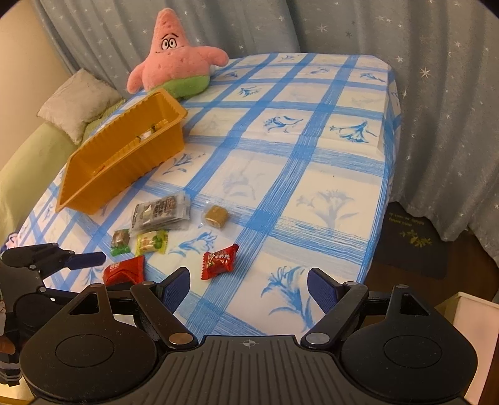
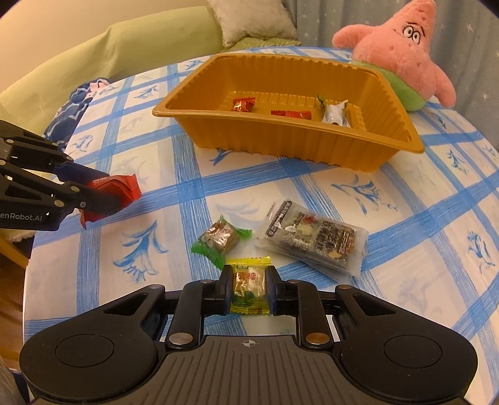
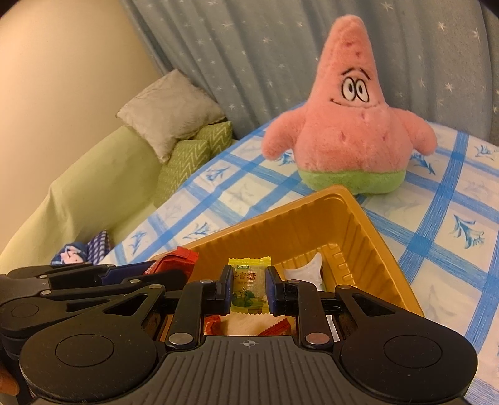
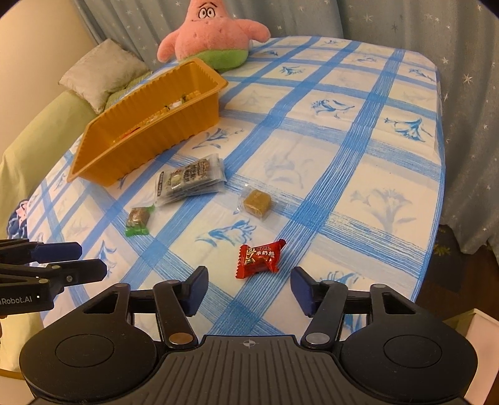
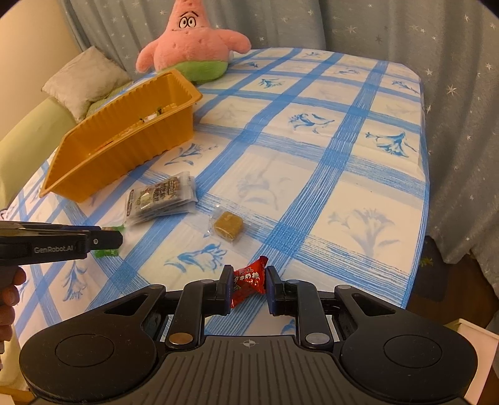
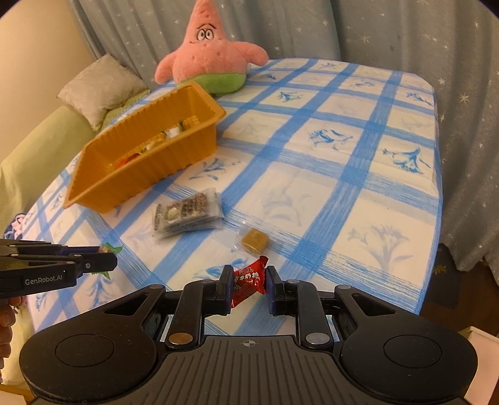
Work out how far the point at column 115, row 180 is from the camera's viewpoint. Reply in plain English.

Looks like 282mm.

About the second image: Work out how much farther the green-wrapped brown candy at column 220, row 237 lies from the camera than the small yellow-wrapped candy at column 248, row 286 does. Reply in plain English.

Approximately 48mm.

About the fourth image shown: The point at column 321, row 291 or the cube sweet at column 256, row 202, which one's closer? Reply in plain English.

It looks like the point at column 321, row 291 is nearer.

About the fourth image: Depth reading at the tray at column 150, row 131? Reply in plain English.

I'd say 280mm.

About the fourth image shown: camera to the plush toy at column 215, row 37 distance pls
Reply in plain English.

It's 363mm away.

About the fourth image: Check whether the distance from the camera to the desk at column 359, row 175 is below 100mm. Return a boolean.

false

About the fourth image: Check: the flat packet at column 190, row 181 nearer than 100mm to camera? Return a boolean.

false

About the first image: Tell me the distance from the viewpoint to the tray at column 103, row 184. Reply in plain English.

The tray at column 103, row 184 sits about 319mm away.

